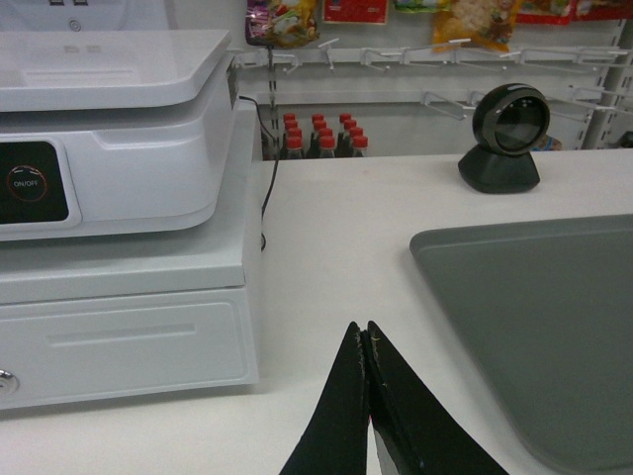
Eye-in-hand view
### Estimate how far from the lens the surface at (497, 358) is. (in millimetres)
295

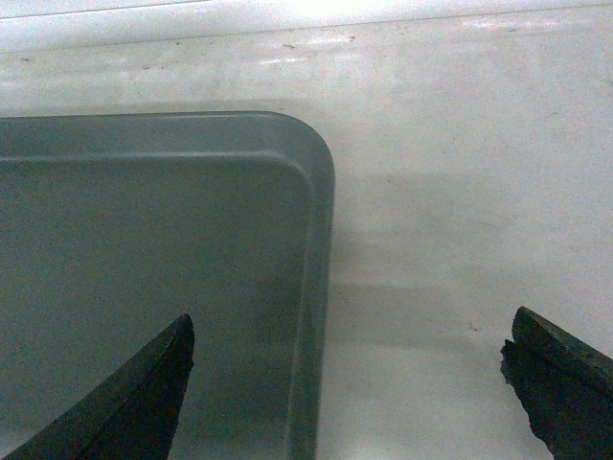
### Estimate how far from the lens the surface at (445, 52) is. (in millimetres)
185

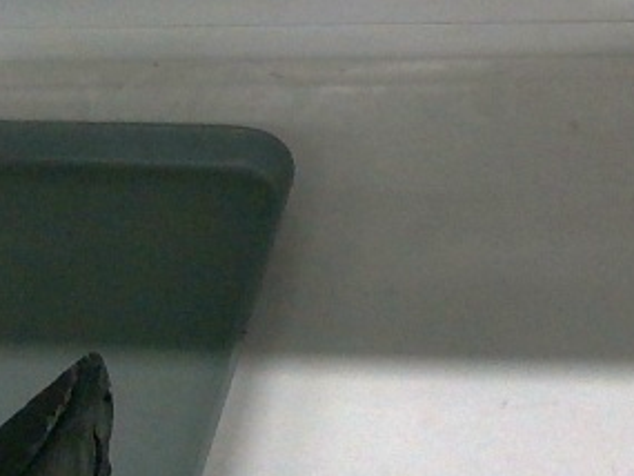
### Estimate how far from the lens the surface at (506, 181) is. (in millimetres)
367

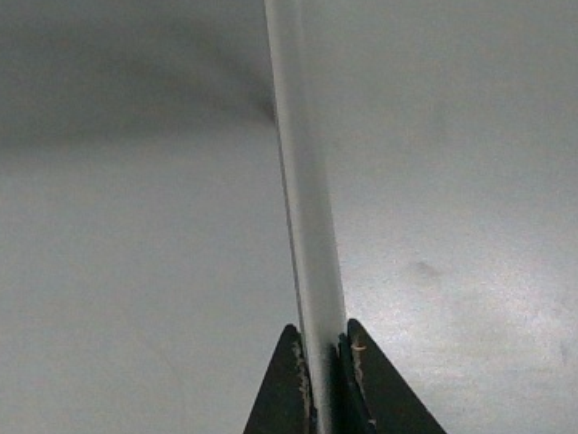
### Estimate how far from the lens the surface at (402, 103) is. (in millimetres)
126

